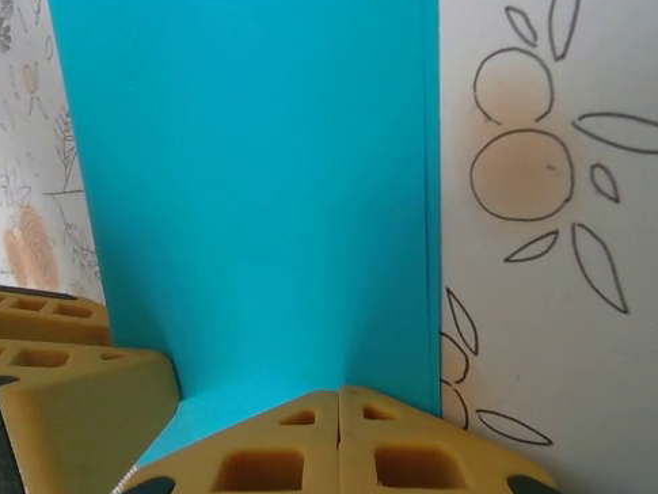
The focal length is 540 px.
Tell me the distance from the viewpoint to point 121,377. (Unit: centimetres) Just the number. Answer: 11.7
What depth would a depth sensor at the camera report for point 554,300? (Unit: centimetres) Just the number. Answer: 6.2
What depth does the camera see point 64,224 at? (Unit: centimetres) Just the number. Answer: 18.7
